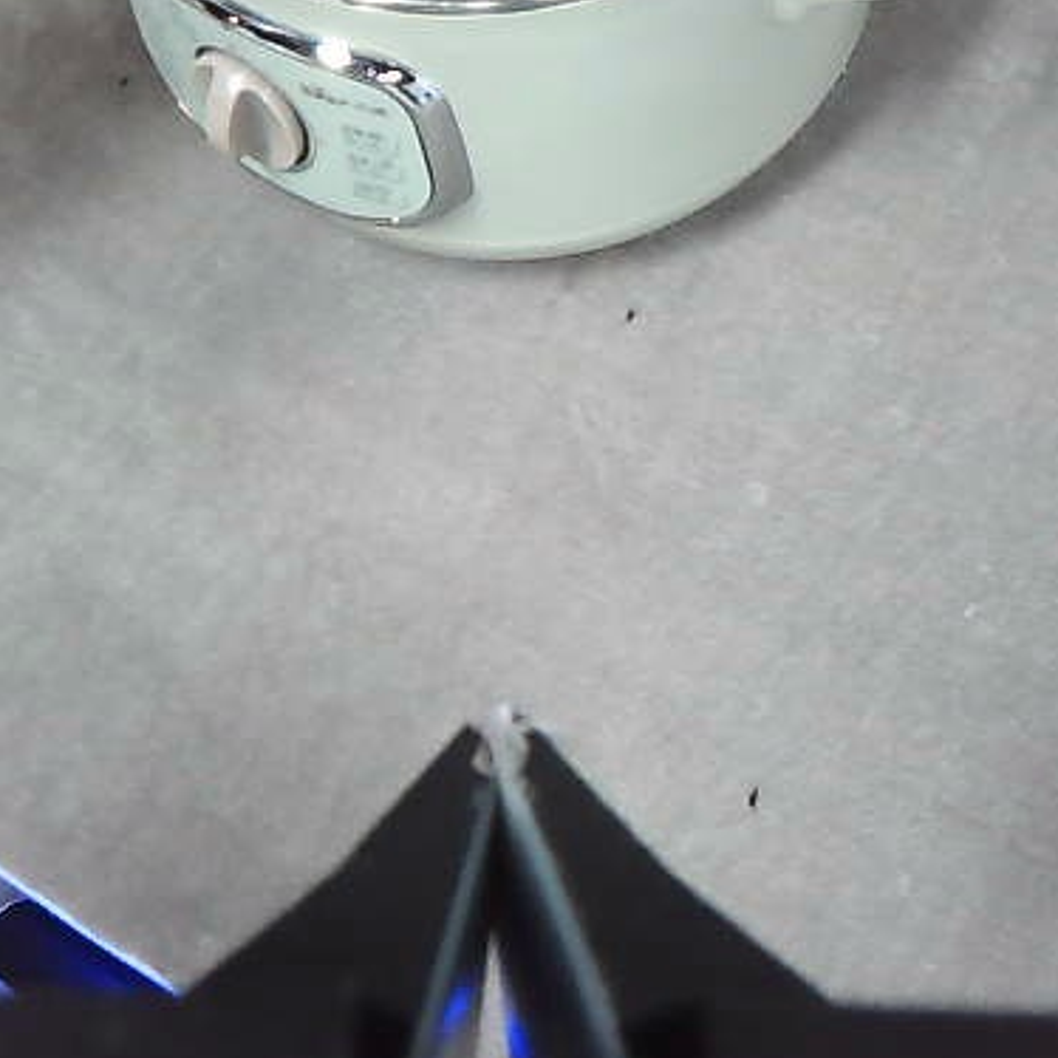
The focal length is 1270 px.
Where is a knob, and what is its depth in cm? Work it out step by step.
Position in the image: (247, 117)
Opposite edges: (192, 71), (298, 160)
Span in the image = sqrt((298 - 192)^2 + (160 - 71)^2) = 138 px
Real span: about 3.9 cm
Distance from the camera = focal length * real span / span in the image = 1270 * 3.9 / 138 = 35.9 cm
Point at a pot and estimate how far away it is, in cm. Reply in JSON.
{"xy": [541, 108], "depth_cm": 35.1}
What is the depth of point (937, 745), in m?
0.376
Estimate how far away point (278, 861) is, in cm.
38.1
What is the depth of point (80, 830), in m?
0.389
